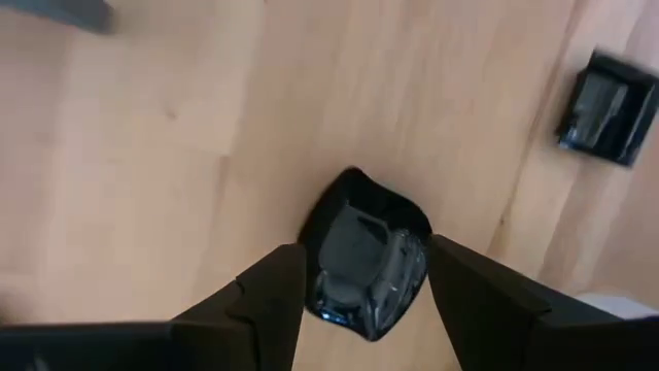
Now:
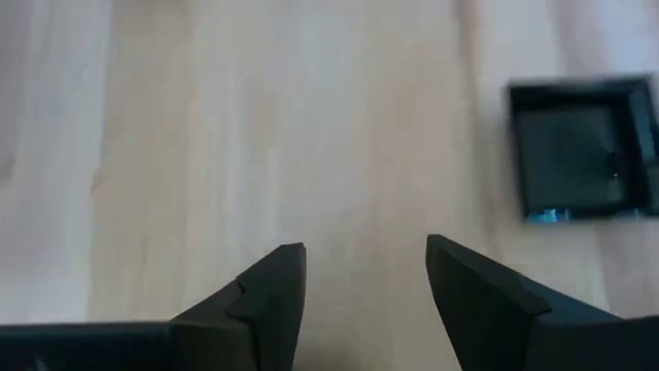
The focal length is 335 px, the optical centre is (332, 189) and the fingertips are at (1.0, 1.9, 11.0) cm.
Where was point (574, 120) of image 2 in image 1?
[611, 88]
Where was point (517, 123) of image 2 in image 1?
[584, 77]
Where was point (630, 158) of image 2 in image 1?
[624, 126]
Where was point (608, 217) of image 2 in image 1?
[592, 155]
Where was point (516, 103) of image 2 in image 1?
[590, 64]
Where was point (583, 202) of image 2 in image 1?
[584, 142]
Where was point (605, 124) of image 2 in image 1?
[622, 98]
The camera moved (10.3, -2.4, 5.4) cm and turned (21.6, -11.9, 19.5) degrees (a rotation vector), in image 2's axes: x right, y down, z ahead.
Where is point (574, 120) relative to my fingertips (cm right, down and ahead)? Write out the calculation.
In image 1: (611, 88)
Lens distortion: small
With the camera's turn undone = (611, 88) rotated by (-21.6, 11.9, -19.5) degrees = (677, 101)
Shift in x = 677 − 574 = 103 px
Pixels from centre = 677 − 332 = 345 px
Depth = (focal length × move right − pixels from centre × move ahead) / shift = (335 × 10.3 − 345 × 5.4) / 103 = (3450.5 − 1863) / 103 = 1587.5 / 103 = 15.4 cm
Right of the camera ≈ 11.3 cm
Down from the camera ≈ -3.2 cm
Offset = (right, down, depth) − fingertips = (11.3, -3.2, 15.4) − (1.0, 1.9, 11.0) = (10.3, -5.1, 4.4) cm
If I closed now, would that point be between the fingertips? no
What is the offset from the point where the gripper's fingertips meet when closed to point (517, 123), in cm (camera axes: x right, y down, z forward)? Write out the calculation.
In image 1: (584, 77)
Lens distortion: small
With the camera's turn undone = (584, 77) rotated by (-21.6, 11.9, -19.5) degrees = (638, 103)
Shift in x = 638 − 517 = 121 px
Pixels from centre = 638 − 332 = 306 px
Depth = (focal length × move right − pixels from centre × move ahead) / shift = (335 × 10.3 − 306 × 5.4) / 121 = (3450.5 − 1652.4) / 121 = 1798.1 / 121 = 14.9 cm
Right of the camera = (x − centre x) × depth / focal length = (517 − 332) × 14.9 / 335 = 8.2 cm
Down from the camera = (y − centre y) × depth / focal length = (123 − 189) × 14.9 / 335 = -2.9 cm
Offset = (right, down, depth) − fingertips = (8.2, -2.9, 14.9) − (1.0, 1.9, 11.0) = (7.2, -4.8, 3.9) cm
If I closed now, would that point be between the fingertips? no
